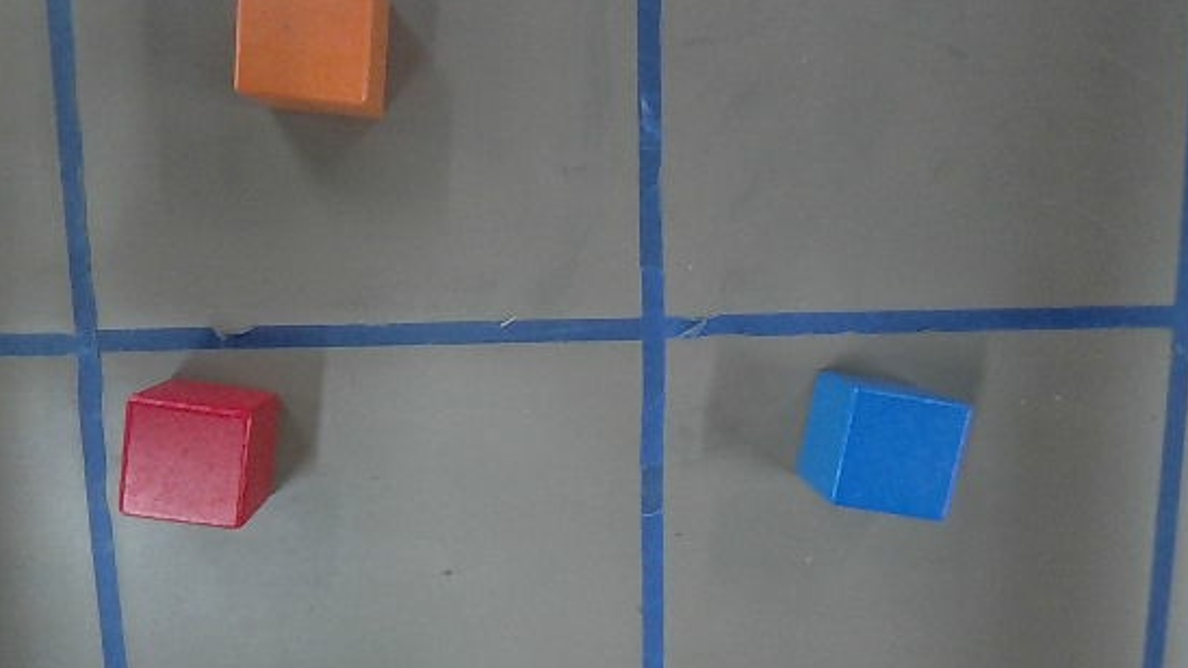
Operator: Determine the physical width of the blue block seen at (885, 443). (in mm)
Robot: 63 mm
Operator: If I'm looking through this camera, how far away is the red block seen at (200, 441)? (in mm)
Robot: 394 mm
